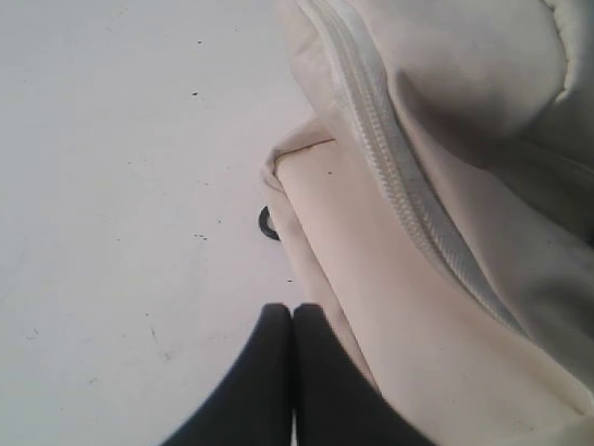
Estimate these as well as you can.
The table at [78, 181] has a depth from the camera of 35.9cm.
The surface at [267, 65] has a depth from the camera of 45.3cm.
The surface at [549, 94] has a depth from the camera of 13.3cm.
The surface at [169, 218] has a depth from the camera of 33.1cm.
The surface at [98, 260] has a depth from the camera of 30.7cm.
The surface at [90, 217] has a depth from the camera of 33.3cm.
